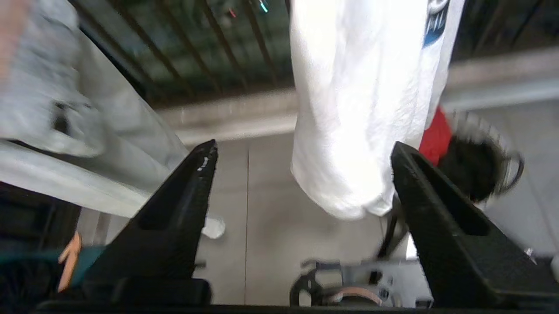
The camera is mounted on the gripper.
If you stretched a string from the point at 333,256 straight to the point at 529,242, how long would it be? Reply in plain English. Around 74.5 cm.
I'd like to know the distance between the point at 501,209 and the point at 463,103. Reply in plain English. The distance is about 47.8 cm.
how far is it the point at 531,88 to the point at 261,183
Reply in plain English. It comes to 123.1 cm.
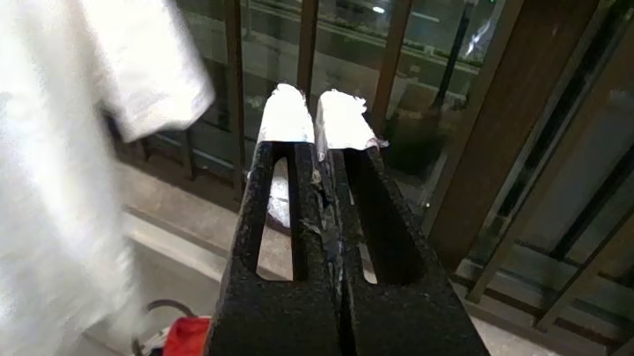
If you stretched a string from the point at 325,59 straight to the point at 623,317, how long would it be? Reply in plain English. Around 71.3 cm.
I'd like to know the distance between the point at 521,79 and the point at 249,63. Reply in plain English. The distance is about 46.2 cm.
how far is it the point at 496,16 to the point at 437,207
Reply in plain English. It comes to 40.4 cm.
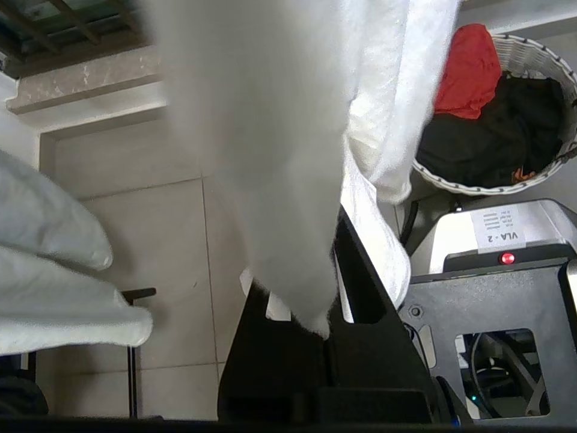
If you stretched a string from the point at 126,379 straight to the red cloth located at 468,73, how long would it be? Reply in plain English. Around 129.1 cm.
I'd like to know the distance between the point at 190,269 and the black garment located at 495,138. Reply in plain English. The distance is about 92.6 cm.
how far is it the point at 163,353 to the point at 576,176
Reply in plain English. It comes to 134.2 cm.
